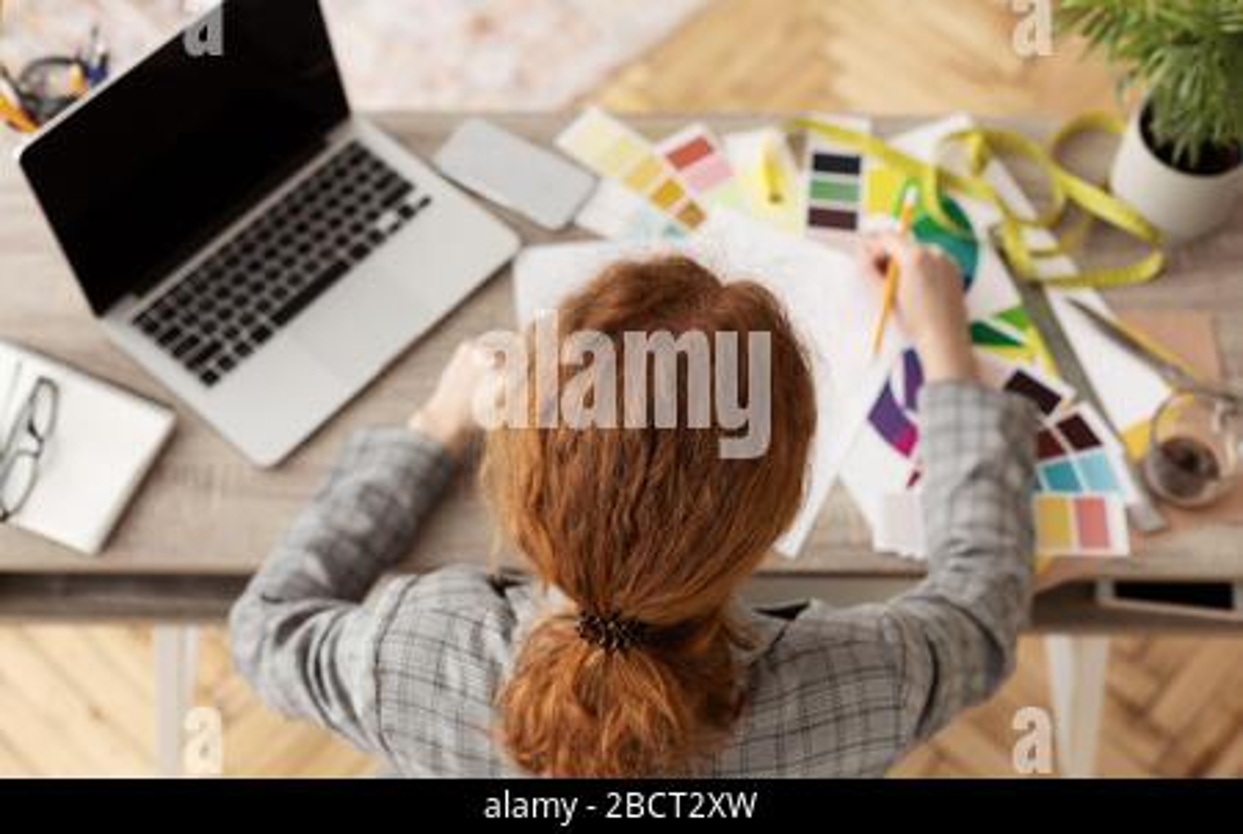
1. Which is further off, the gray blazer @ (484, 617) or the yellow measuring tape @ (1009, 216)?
The yellow measuring tape.
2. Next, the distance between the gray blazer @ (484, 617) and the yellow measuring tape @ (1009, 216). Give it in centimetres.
Roughly 63.5 cm.
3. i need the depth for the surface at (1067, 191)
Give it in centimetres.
Roughly 185.0 cm.
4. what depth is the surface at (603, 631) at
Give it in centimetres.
Roughly 140.3 cm.
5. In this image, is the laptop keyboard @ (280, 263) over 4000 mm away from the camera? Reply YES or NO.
NO.
